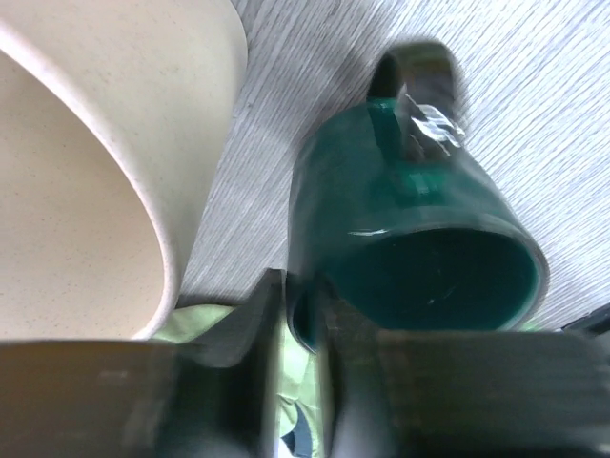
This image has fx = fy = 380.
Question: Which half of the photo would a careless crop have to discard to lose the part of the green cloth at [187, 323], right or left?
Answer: left

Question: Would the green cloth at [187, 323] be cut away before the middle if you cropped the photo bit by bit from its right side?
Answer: no

